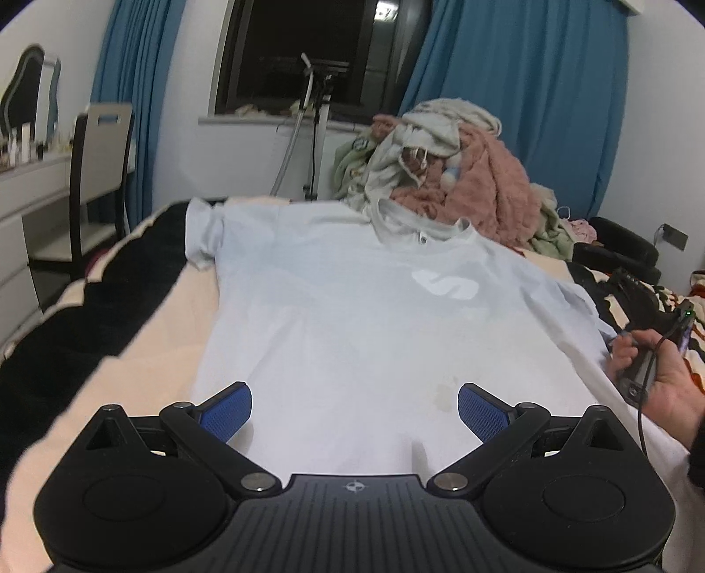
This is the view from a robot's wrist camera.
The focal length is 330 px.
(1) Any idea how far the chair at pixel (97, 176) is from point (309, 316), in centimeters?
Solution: 114.6 cm.
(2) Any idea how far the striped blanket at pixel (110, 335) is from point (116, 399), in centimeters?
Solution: 6.7 cm.
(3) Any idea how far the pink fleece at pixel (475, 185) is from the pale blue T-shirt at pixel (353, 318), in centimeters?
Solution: 93.9 cm.
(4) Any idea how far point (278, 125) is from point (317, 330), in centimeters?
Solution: 154.3 cm.
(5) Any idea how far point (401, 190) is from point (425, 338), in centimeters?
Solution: 99.2 cm.
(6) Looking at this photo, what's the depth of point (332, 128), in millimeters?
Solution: 1438 mm.
